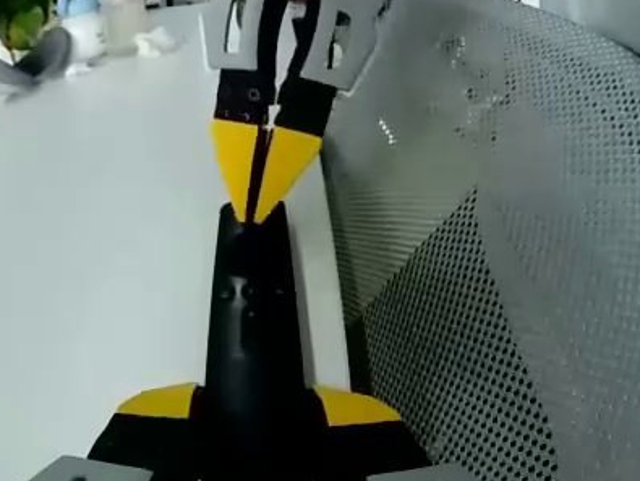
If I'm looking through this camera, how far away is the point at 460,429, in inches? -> 5.3 in
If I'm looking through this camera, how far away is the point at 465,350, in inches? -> 6.3 in
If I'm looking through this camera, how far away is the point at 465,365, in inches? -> 6.1 in
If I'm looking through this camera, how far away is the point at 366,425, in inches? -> 3.4 in
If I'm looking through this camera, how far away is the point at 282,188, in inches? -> 5.6 in
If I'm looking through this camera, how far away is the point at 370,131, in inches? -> 9.8 in
